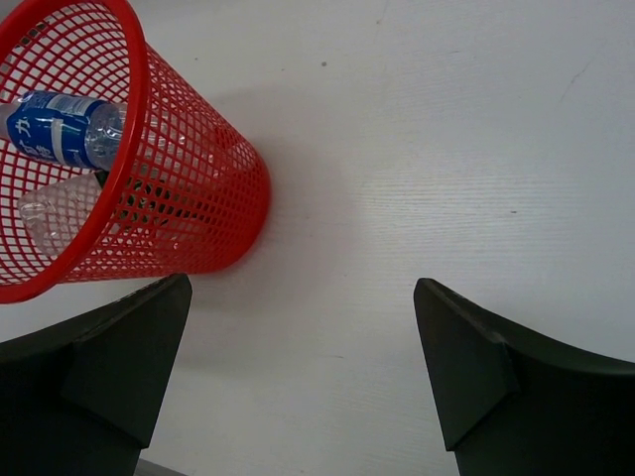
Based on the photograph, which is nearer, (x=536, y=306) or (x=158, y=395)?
(x=158, y=395)

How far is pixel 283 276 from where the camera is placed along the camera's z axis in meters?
0.428

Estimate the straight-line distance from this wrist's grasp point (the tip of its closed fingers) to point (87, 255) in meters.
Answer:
0.187

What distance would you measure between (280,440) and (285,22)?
1.616 ft

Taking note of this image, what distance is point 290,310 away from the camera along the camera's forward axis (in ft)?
1.369

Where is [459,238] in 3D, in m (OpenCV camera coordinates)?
(0.130, -0.005, 0.354)

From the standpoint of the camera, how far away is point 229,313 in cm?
45.1

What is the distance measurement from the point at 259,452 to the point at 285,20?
0.511 meters

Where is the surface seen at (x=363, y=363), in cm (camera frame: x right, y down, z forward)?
(4.4, 11.5, 37.4)

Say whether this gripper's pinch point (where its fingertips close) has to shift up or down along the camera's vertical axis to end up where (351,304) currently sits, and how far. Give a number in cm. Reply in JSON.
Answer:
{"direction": "down", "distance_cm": 4.4}

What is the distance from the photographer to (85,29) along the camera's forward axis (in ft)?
1.168

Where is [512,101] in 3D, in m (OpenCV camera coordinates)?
(0.179, -0.131, 0.355)

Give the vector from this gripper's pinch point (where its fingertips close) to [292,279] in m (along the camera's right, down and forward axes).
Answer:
(-0.021, 0.022, 0.274)

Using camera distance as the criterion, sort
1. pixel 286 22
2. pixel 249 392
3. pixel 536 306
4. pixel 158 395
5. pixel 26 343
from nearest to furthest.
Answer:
pixel 26 343, pixel 158 395, pixel 536 306, pixel 249 392, pixel 286 22

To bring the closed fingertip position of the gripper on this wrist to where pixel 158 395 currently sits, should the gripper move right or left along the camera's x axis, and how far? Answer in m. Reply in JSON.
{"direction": "left", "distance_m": 0.045}

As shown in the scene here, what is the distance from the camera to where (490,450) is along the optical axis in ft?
0.283

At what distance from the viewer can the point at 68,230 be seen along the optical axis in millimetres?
340

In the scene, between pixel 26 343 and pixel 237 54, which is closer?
pixel 26 343

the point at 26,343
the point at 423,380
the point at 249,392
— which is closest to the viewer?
the point at 26,343

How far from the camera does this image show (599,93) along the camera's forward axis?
32.6 cm

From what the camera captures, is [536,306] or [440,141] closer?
[536,306]

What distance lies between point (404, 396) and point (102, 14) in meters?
0.425

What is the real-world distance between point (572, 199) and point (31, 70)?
515 mm

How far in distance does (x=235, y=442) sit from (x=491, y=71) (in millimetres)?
462

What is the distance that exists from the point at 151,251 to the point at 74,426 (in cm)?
25.7

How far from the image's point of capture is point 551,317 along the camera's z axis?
0.313m

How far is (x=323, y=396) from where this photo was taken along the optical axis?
1.265 feet
